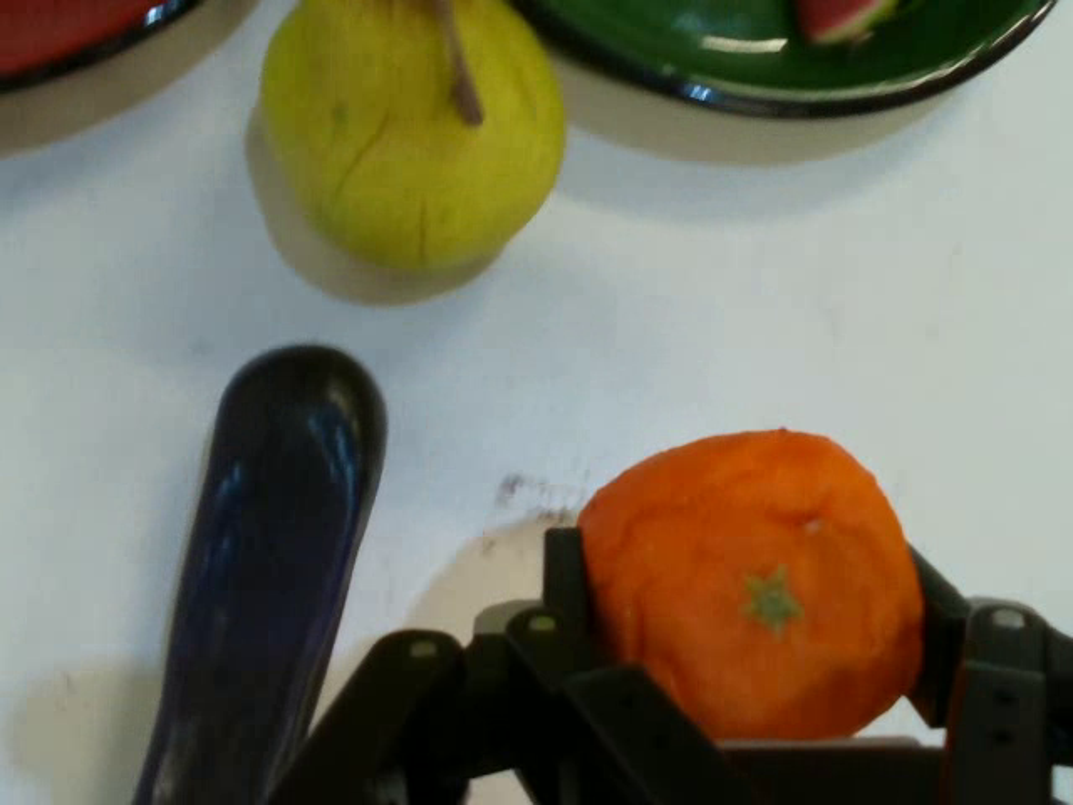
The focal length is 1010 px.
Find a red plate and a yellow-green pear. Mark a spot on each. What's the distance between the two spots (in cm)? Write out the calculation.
Red plate: at (67, 34), depth ≈ 24.9 cm
Yellow-green pear: at (411, 136), depth ≈ 22.7 cm
Offset across the image ≈ 9.1 cm
Depth offset = 24.9 − 22.7 = 2.2 cm
Straight-line distance = √(offset across the image² + depth offset²) = √(9.1² + 2.2²) = 9.4 cm
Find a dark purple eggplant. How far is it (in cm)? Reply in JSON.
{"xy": [260, 555], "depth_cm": 23.9}
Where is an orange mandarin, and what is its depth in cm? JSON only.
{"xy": [755, 579], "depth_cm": 14.8}
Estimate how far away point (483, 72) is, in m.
0.229
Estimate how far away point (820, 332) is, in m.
0.302
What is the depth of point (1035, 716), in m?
0.107
